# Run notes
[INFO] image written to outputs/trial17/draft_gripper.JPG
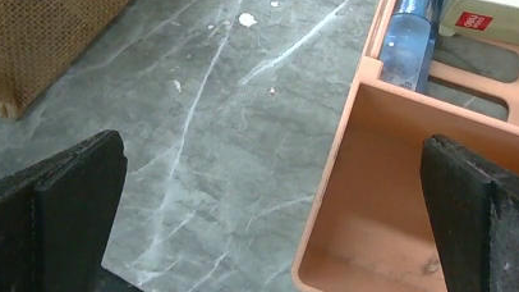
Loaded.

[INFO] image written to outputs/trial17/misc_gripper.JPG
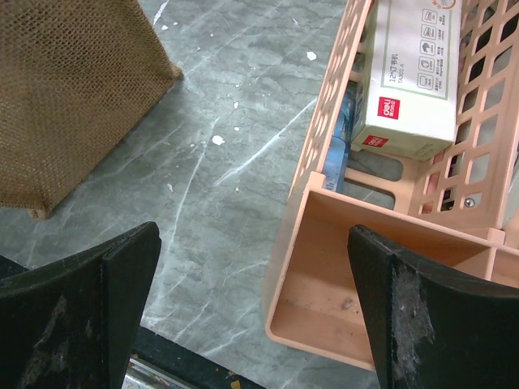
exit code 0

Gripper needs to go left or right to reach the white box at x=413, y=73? Right.
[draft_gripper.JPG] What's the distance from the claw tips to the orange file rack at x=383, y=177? 9.2 cm.
